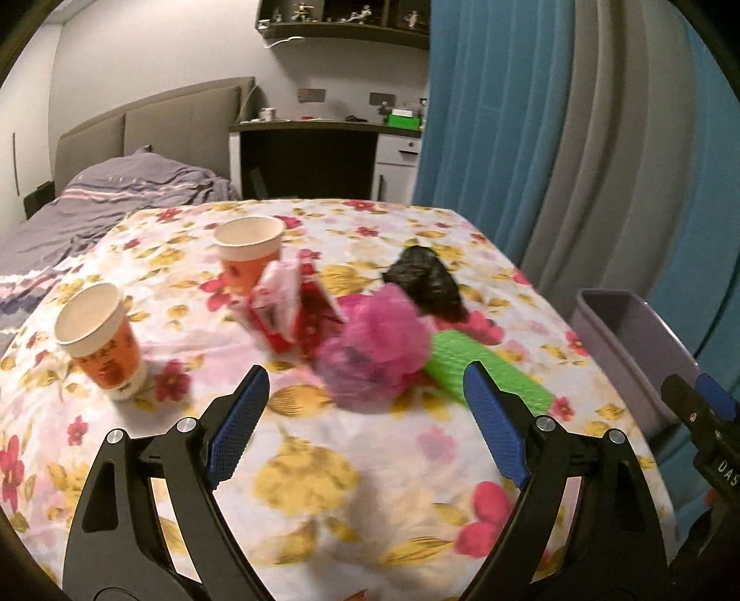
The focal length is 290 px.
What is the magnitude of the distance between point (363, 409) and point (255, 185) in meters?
1.513

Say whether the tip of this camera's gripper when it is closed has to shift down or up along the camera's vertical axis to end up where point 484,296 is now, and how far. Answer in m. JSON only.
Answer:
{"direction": "up", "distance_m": 0.033}

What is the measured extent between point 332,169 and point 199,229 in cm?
113.3

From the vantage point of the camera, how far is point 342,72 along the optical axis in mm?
1370

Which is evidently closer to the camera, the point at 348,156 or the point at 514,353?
the point at 514,353

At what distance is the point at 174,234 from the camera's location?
0.403 metres

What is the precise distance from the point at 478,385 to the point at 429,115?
1285 millimetres

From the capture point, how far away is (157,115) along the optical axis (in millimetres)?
1092

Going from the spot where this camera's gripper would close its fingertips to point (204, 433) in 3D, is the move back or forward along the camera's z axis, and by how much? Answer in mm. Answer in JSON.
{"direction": "back", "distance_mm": 64}

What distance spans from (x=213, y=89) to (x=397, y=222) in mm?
1581

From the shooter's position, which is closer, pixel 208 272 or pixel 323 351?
pixel 323 351

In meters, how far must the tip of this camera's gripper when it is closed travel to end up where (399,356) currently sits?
0.048

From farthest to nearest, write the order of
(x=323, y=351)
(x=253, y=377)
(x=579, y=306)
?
1. (x=579, y=306)
2. (x=323, y=351)
3. (x=253, y=377)

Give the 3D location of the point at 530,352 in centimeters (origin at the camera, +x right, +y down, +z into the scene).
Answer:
(17.3, 6.1, 25.9)

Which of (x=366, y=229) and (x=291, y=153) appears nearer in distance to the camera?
(x=366, y=229)

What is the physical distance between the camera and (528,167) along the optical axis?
514mm

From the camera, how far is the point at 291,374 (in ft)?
0.704

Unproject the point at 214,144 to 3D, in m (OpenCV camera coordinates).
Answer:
(-0.851, -0.841, 1.240)

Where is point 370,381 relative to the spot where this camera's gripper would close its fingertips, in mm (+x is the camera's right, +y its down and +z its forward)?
(2, 23, 52)

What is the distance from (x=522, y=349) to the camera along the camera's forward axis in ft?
0.863

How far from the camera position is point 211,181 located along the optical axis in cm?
113.7

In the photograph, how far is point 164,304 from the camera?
258 millimetres

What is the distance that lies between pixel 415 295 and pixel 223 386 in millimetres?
197

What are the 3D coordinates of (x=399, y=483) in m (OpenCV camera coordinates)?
(0.020, 0.120, 0.150)

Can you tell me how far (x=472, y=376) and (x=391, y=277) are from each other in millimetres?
185

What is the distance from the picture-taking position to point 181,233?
410 millimetres

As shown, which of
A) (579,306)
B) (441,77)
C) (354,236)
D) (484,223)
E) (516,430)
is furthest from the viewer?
(441,77)
